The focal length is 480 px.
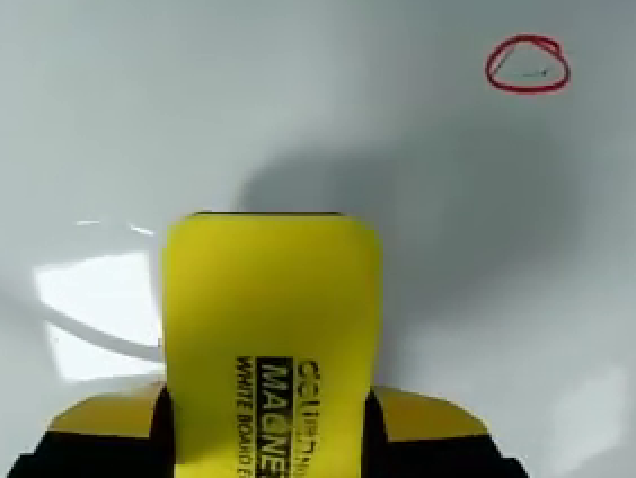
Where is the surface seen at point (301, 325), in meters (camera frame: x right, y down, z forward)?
(-0.003, 0.018, 0.096)

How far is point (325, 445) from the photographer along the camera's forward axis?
0.320 feet

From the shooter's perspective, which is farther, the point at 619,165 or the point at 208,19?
the point at 619,165

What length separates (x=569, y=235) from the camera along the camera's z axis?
0.554 feet

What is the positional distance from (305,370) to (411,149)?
92mm

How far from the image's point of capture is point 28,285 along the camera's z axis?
154mm

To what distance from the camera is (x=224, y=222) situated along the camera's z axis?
0.312 feet

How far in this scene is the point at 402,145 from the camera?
0.519 ft

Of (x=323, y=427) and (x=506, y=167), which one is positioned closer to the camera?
(x=323, y=427)

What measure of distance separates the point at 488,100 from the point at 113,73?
5.26 inches

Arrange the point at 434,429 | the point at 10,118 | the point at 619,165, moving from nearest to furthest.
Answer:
the point at 434,429 < the point at 10,118 < the point at 619,165

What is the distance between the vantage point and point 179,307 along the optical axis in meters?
0.09

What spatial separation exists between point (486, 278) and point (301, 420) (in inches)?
3.89

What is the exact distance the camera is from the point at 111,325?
0.16 meters

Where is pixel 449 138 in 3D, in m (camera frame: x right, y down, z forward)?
(0.047, -0.034, 0.159)

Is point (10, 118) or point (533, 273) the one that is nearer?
point (10, 118)

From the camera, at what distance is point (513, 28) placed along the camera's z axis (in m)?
0.16

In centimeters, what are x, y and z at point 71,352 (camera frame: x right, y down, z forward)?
(-9.1, 4.5, 15.9)

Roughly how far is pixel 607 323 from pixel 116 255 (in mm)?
199

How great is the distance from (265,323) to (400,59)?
0.347ft

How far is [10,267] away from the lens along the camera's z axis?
5.99 inches

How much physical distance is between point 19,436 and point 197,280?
144 millimetres

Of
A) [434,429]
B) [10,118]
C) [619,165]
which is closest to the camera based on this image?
[434,429]
